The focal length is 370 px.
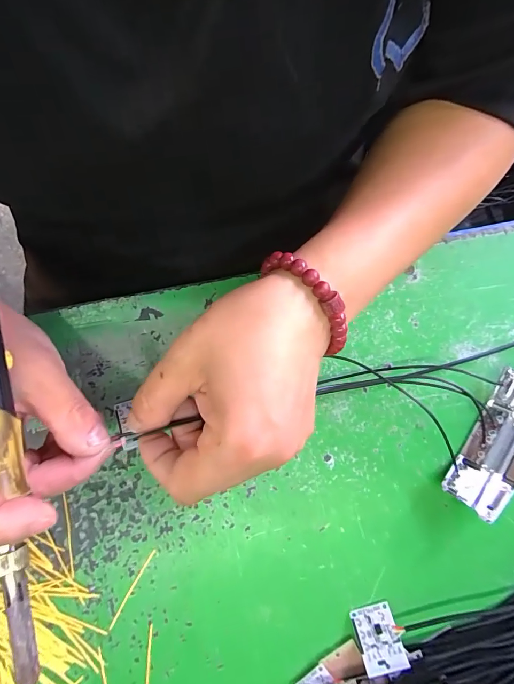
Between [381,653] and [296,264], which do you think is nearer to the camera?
[296,264]

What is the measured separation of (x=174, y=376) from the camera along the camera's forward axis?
172 millimetres

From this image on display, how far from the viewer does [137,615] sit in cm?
23.6

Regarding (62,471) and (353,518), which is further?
(353,518)

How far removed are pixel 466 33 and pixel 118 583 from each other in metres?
0.359

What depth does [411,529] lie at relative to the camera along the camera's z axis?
0.250 m

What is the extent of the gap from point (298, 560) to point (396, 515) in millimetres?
72

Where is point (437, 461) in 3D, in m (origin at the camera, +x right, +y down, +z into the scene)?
(0.123, 0.081, 0.255)

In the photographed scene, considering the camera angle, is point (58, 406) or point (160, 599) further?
point (160, 599)

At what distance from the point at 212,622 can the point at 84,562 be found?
0.298ft

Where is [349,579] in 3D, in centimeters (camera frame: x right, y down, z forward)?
(6.0, 15.4, 24.3)

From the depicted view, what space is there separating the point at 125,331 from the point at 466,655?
0.976ft

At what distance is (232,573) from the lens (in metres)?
0.242

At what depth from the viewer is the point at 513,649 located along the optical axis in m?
0.223

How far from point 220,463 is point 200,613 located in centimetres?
15.1

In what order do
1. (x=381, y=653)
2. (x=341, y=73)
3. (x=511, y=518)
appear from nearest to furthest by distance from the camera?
(x=341, y=73) < (x=381, y=653) < (x=511, y=518)

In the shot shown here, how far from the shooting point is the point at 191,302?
274 millimetres

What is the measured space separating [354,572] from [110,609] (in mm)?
157

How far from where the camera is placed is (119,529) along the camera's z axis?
246 mm

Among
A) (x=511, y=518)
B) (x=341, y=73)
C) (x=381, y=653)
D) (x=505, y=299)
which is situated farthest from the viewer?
(x=505, y=299)

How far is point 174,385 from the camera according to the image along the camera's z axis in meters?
0.173

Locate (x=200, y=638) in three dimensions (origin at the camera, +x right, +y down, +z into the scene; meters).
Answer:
(-0.036, 0.187, 0.235)

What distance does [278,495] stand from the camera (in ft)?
0.822
